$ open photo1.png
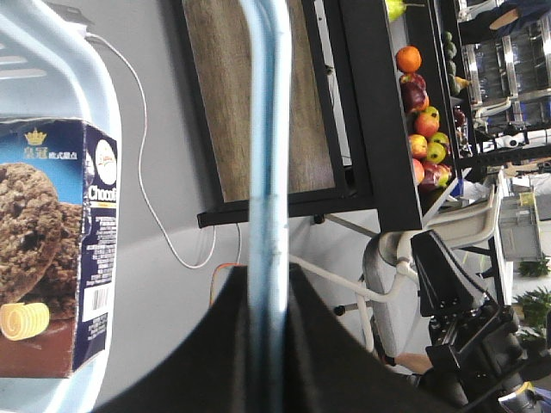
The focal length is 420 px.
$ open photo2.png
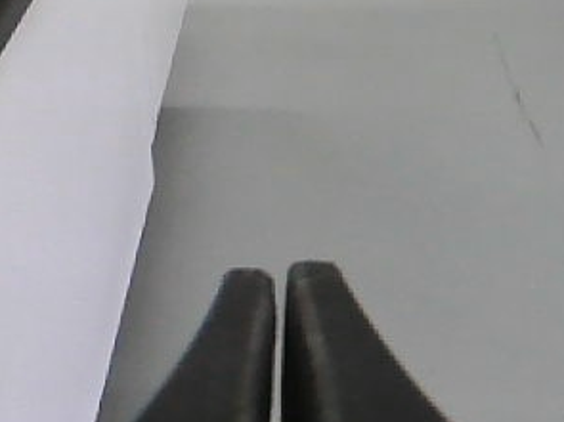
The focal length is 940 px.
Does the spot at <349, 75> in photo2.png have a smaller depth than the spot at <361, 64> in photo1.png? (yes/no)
no
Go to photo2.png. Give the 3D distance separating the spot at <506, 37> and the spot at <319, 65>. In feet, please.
1.5 feet
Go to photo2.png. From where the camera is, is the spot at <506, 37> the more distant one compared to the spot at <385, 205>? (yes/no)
yes
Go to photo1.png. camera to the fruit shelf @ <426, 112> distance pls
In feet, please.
4.5 feet
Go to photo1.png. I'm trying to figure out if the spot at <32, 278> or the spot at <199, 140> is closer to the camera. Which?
the spot at <32, 278>
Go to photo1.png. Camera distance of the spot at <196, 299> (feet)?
4.7 feet
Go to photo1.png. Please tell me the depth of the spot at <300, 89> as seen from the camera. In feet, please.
4.0 feet
